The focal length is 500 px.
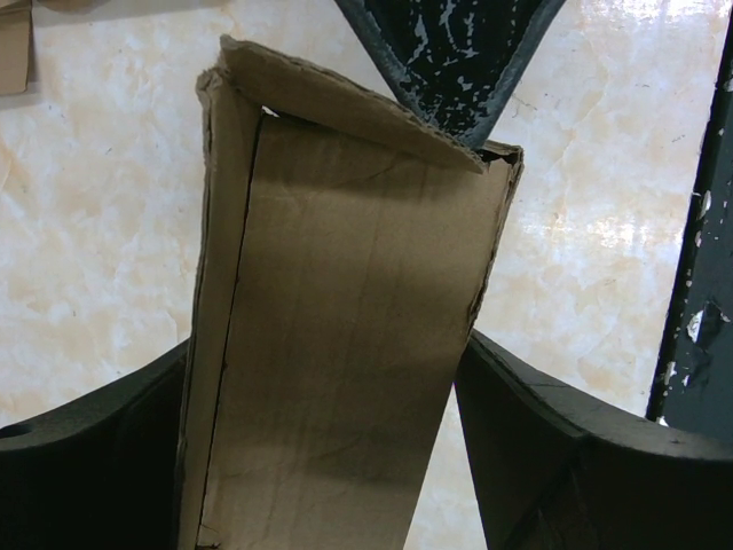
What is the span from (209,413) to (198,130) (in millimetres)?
253

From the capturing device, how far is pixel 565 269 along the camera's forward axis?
0.288 meters

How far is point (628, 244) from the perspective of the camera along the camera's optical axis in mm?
278

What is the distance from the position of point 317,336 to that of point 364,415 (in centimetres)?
2.4

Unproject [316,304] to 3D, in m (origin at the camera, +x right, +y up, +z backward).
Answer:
(-0.012, -0.007, -0.112)

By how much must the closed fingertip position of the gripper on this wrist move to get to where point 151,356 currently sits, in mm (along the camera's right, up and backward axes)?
(-152, -42, -211)

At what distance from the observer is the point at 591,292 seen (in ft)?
0.941

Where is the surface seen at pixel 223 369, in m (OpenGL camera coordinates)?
(-0.034, -0.022, -0.115)

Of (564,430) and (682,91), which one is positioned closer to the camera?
(564,430)

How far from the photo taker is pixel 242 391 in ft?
0.381

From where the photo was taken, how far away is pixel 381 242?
111 millimetres

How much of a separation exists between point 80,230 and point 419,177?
33.2 cm

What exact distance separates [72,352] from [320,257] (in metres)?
0.352

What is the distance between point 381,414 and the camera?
0.122 meters

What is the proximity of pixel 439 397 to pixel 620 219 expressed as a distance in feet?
0.666

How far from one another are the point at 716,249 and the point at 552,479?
0.809ft

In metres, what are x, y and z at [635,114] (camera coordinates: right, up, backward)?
(0.140, 0.084, -0.265)

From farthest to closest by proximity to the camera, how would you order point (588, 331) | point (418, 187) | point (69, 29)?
point (69, 29) > point (588, 331) > point (418, 187)

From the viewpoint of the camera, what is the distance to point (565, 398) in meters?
0.094

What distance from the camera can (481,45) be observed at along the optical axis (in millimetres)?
79

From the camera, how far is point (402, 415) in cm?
12.3

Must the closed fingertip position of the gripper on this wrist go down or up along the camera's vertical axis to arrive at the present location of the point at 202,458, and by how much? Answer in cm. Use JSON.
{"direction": "down", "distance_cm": 2.4}

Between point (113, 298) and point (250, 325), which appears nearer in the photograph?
point (250, 325)

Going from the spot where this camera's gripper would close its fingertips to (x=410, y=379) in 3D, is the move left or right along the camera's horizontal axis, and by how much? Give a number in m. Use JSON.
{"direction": "right", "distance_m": 0.020}

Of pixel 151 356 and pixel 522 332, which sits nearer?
pixel 522 332

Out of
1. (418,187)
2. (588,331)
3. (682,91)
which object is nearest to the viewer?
(418,187)

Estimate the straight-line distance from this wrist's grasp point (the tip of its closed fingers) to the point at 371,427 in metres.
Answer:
0.034
